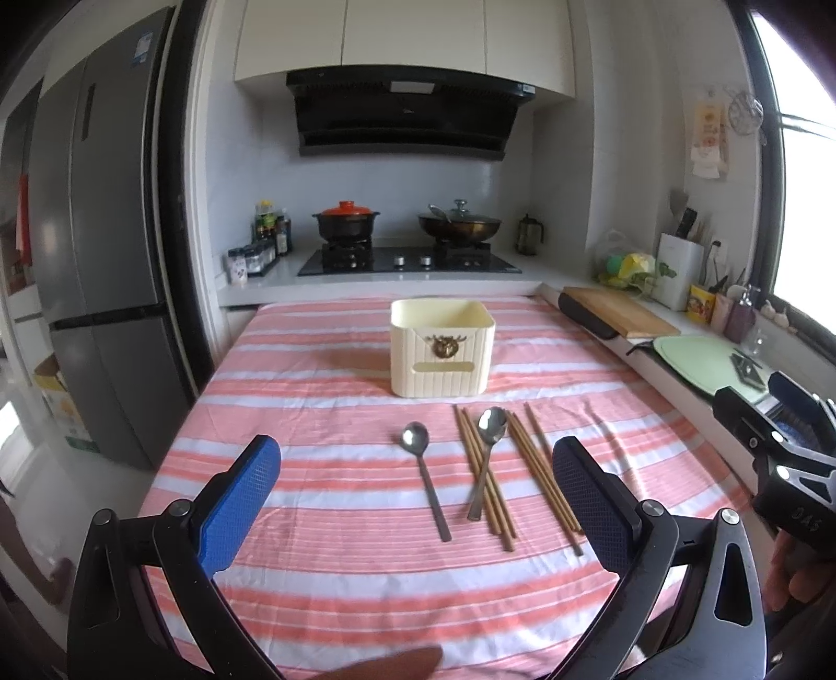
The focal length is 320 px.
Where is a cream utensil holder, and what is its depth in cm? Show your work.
Pixel: (442, 341)
Edges: (391, 347), (491, 347)
Size in the image = 491 - 391 = 100 px
True size ≈ 15.6 cm
Depth = focal length * true size / size in the image = 320 * 15.6 / 100 = 49.9 cm
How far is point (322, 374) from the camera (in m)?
0.569
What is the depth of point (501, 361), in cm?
62.4
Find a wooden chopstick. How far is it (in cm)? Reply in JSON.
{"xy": [500, 508], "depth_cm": 32.8}
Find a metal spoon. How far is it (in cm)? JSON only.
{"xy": [413, 438], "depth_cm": 41.9}
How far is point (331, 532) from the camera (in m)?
0.297
